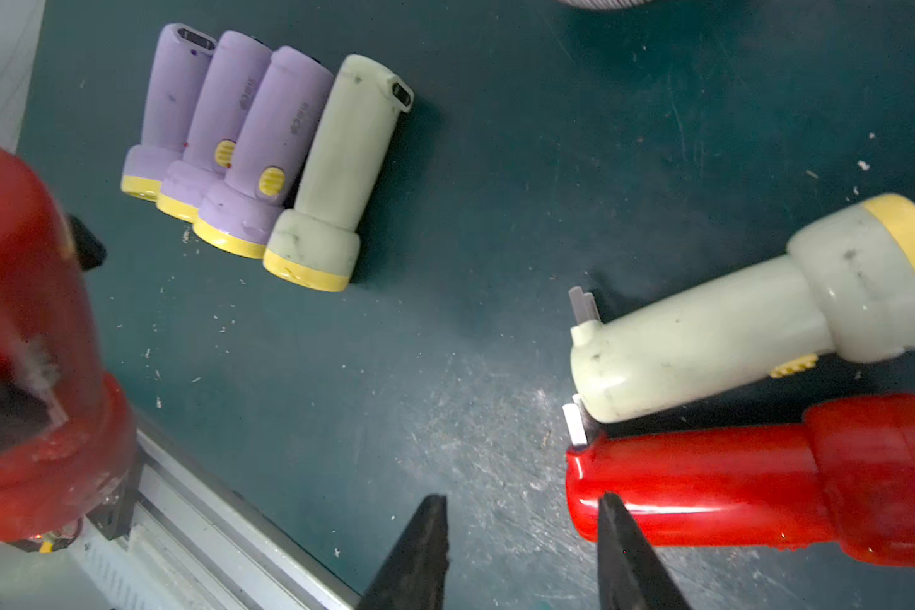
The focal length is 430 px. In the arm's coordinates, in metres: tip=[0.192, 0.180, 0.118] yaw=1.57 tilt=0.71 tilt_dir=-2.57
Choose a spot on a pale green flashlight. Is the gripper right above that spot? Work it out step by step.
Pale green flashlight: at (765, 315)
Spot straight below the gripper: (608, 435)
Gap right in the picture ≈ 0.057 m
Gap up in the picture ≈ 0.045 m
Picture right, in the arm's axes = (cos(yaw), sin(yaw)) = (cos(1.57), sin(1.57)) = (0.001, 1.000)
Picture up, in the arm's axes = (-sin(yaw), cos(yaw)) = (-1.000, 0.001)
Move = gap right × picture right + gap up × picture up = 0.057 × (0.001, 1.000) + 0.045 × (-1.000, 0.001) = (-0.045, 0.057) m
Target = tip + move = (0.192, 0.180) + (-0.045, 0.057) = (0.147, 0.237) m
Distance to move = √((-0.045)² + 0.057²) = 0.073 m
Lined up (within 0.02 m)? 0.073 ≥ 0.02, so no
